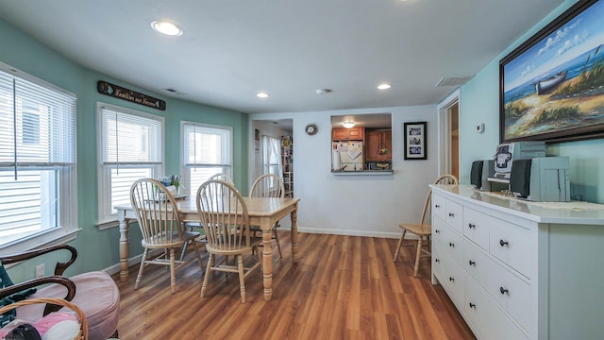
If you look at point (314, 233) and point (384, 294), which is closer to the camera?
point (384, 294)

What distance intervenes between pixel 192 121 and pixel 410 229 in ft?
10.7

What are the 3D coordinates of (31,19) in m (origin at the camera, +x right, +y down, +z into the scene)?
(-1.75, -0.98, 1.66)

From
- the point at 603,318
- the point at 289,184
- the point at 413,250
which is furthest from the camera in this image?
the point at 289,184

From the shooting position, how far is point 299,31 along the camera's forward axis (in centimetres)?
175

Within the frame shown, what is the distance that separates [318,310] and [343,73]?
216 centimetres

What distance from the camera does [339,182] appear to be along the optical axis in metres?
4.29

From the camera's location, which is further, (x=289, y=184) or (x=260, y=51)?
(x=289, y=184)

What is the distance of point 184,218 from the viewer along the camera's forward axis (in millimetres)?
2443

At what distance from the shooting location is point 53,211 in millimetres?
2172

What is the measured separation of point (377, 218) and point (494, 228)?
281 cm

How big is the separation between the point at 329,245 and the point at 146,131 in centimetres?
287

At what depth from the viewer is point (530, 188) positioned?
1420mm

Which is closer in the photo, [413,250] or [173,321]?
[173,321]

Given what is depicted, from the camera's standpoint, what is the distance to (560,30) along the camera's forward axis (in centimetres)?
147

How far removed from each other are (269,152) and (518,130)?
14.3ft

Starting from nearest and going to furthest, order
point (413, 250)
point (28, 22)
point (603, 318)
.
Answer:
point (603, 318), point (28, 22), point (413, 250)

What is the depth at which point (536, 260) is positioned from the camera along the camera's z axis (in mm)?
1043

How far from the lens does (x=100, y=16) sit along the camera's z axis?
1.59 m

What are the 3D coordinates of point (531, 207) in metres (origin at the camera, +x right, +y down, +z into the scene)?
(1.10, 0.18, 1.23)

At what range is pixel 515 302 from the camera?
3.91 ft

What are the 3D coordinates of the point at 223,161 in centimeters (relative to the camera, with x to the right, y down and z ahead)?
(-131, -15, 423)

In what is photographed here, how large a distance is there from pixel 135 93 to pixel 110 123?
0.47m
